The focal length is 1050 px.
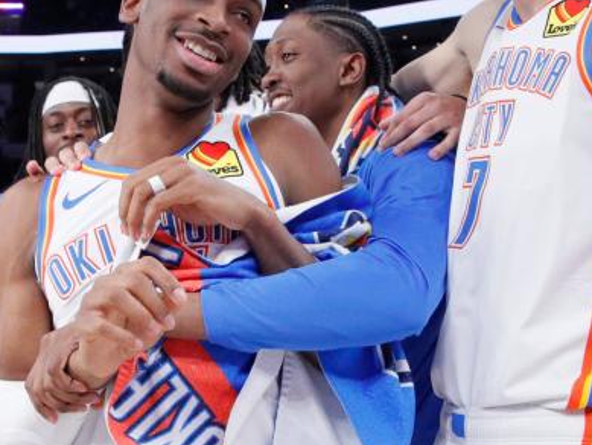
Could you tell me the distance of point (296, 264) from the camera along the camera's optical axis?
1488 mm

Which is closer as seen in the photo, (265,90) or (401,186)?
(401,186)

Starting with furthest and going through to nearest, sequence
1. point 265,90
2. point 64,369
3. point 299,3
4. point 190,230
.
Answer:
point 299,3
point 265,90
point 190,230
point 64,369

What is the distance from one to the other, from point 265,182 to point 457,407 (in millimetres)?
473

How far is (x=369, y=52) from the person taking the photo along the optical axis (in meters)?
2.51

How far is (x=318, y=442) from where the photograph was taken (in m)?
1.52

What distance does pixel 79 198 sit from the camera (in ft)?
5.30

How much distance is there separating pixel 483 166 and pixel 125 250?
593 millimetres

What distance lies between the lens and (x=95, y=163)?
1682 mm

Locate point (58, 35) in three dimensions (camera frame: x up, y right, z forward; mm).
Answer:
(4444, -5654, 24639)

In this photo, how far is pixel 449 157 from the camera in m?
1.78

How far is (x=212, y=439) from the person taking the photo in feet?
4.93

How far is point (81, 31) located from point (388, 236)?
82.7 ft

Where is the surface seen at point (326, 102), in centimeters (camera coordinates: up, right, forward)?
(28, 7, 246)

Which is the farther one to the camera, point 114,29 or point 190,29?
point 114,29

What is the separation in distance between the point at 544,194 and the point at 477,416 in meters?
0.35

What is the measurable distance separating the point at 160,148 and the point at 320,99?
32.8 inches

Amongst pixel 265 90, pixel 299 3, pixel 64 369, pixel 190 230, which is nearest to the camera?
pixel 64 369

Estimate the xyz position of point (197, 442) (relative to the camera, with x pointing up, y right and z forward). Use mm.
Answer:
(-316, -142, 1492)

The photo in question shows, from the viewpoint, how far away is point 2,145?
26623 mm

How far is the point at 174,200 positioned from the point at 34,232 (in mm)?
375

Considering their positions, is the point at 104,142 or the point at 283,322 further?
the point at 104,142

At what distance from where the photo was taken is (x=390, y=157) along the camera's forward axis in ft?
5.70
